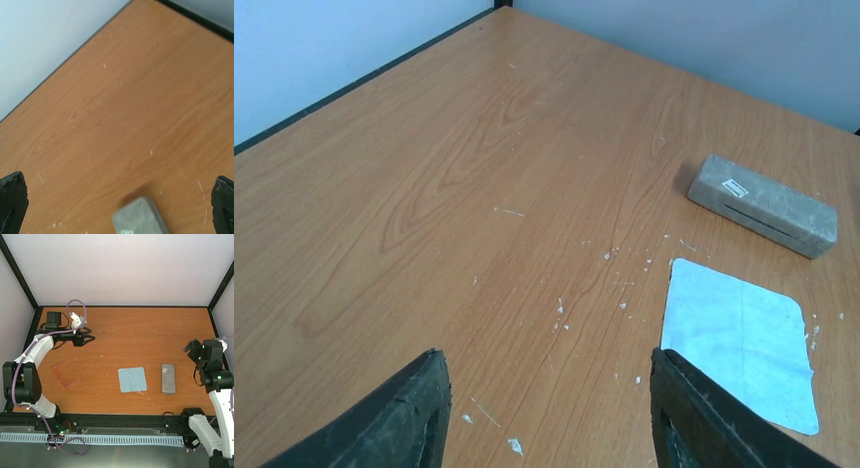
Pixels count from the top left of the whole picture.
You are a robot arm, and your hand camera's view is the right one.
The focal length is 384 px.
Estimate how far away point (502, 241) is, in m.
0.37
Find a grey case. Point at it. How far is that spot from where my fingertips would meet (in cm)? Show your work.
Where the fingertips would meet: pixel (548, 374), depth: about 9.5 cm
Grey case: pixel (762, 207), depth: about 42.0 cm
Ahead = object depth - fingertip depth = 42.0 - 9.5 = 32.5 cm
Right of the fingertips: about 24.1 cm
Down from the fingertips: about -6.6 cm
Distance = sqrt(ahead^2 + right^2 + down^2) = sqrt(32.5^2 + 24.1^2 + (-6.6)^2) = 41.0 cm
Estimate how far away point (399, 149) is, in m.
0.43
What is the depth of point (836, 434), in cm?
30.5
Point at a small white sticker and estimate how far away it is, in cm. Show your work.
Position in the image: (734, 188)
Edge pixels: (725, 180), (744, 195)
Apparent size = sqrt((744 - 725)^2 + (195 - 180)^2) = 24 px
Actual size: about 2.7 cm
Depth = focal length * actual size / apparent size = 384 * 2.7 / 24 = 43.2 cm
